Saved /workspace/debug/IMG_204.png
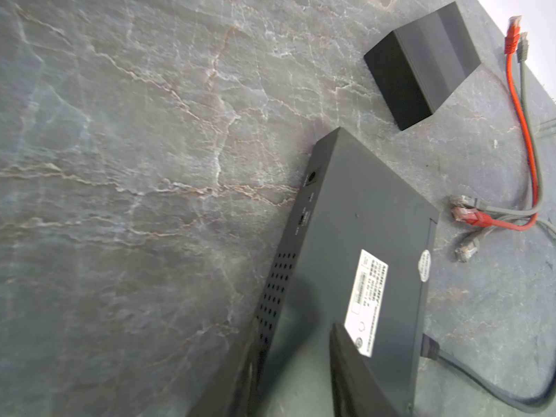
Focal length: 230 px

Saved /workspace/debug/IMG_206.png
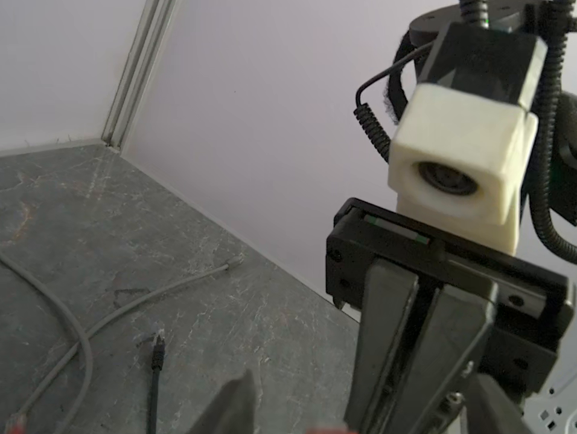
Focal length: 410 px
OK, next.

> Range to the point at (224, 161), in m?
Roughly 0.793 m.
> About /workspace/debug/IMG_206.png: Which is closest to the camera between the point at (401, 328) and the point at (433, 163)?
The point at (433, 163).
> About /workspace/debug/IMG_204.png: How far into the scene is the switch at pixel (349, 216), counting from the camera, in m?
Close to 0.123 m.
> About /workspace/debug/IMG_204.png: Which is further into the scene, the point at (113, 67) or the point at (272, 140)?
It would be the point at (272, 140).
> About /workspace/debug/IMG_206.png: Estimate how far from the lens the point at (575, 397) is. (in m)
Roughly 0.367 m from the viewpoint.
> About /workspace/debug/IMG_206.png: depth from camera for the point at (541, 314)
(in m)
Around 0.151 m.
